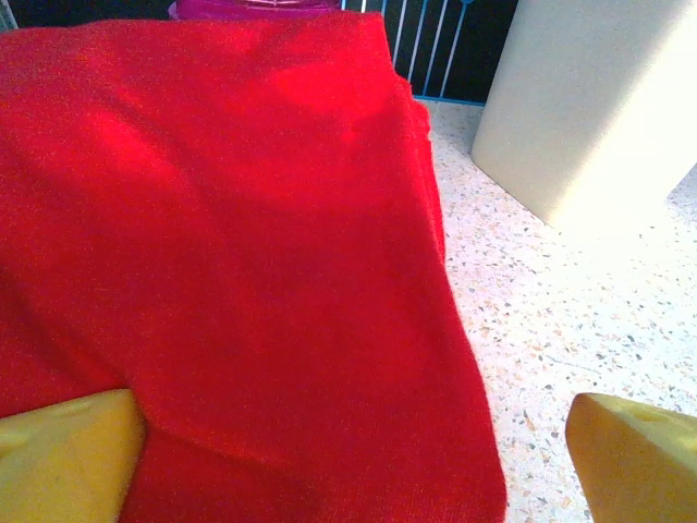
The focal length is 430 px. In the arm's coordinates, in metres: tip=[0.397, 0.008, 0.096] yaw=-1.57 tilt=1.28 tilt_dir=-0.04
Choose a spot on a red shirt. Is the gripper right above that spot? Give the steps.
Red shirt: at (218, 272)
Where the gripper would land: (353, 420)
Offset right in the picture ≈ -0.036 m
Offset up in the picture ≈ 0.032 m
Picture right, in the arm's axes = (cos(yaw), sin(yaw)) = (cos(-1.57), sin(-1.57)) = (0.001, -1.000)
Picture up, in the arm's axes = (-sin(yaw), cos(yaw)) = (1.000, 0.001)
Move = offset right * picture right + offset up * picture up = -0.036 * (0.001, -1.000) + 0.032 * (1.000, 0.001) = (0.032, 0.036) m
Goal = tip + move = (0.397, 0.008) + (0.032, 0.036) = (0.429, 0.044) m
Length of the move = sqrt(0.032^2 + 0.036^2) = 0.048 m
Lined up (within 0.02 m)? 0.048 >= 0.02, so no
